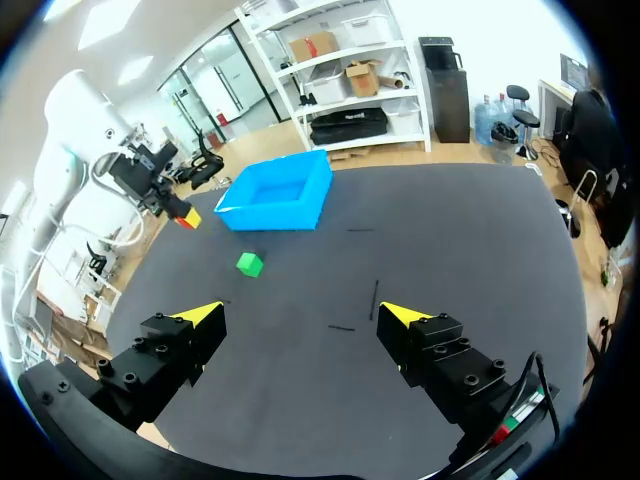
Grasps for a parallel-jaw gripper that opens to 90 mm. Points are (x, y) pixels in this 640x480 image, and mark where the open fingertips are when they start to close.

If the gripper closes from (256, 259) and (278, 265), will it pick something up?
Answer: No

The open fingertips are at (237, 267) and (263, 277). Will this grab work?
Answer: Yes

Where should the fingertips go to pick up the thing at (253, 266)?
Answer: [[244, 278], [260, 256]]

